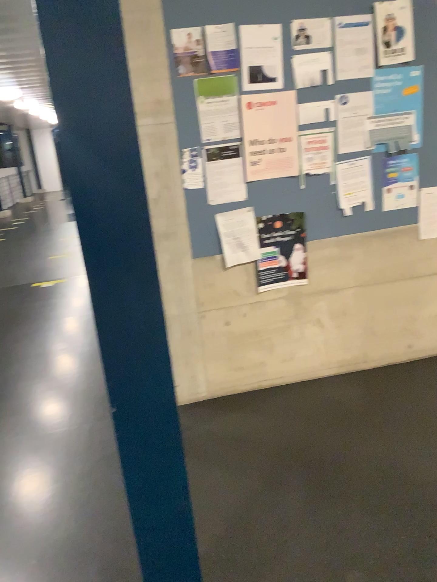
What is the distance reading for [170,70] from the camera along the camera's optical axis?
2.34 meters

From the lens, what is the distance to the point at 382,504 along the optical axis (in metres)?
1.90

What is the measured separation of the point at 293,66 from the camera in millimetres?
2420

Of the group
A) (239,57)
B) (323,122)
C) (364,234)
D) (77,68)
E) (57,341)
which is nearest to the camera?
(77,68)

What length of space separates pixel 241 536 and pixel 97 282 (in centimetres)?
127

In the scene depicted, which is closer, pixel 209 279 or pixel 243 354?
pixel 209 279

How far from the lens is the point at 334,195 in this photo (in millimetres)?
2652

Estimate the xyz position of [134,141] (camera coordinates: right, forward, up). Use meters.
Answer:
(-0.18, 1.03, 0.31)

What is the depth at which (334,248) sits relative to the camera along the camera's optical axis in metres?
2.74

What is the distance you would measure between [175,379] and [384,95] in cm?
193

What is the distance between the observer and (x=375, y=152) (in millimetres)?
2625

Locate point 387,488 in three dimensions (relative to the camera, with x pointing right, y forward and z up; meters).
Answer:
(0.69, 1.98, -0.84)

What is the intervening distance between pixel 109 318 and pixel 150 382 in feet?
0.63

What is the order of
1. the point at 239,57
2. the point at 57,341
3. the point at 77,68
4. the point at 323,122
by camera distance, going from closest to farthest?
the point at 77,68, the point at 239,57, the point at 323,122, the point at 57,341

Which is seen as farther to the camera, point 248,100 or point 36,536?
point 248,100

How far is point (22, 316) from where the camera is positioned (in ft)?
15.2

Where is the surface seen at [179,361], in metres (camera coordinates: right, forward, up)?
(-0.21, 2.74, -0.44)

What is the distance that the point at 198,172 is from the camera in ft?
8.17

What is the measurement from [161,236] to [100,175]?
1.48 m

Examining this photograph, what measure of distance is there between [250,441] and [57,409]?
1.24 meters

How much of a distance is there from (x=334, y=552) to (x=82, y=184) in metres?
1.53

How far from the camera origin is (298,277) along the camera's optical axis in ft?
8.98

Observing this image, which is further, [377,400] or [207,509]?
[377,400]
